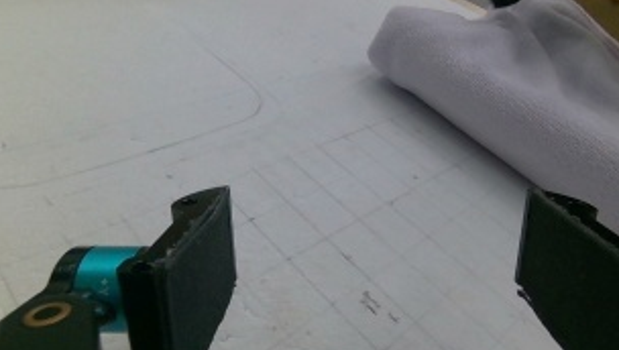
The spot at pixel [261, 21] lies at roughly 332 mm from the camera.
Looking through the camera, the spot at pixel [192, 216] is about 87 mm away.
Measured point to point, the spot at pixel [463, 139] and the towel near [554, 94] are 55 mm apart.
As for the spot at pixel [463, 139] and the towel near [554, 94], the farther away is the spot at pixel [463, 139].
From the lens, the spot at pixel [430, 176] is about 224 mm away.
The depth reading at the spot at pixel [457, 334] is 152 mm.
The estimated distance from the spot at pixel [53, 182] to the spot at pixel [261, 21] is 206 mm.
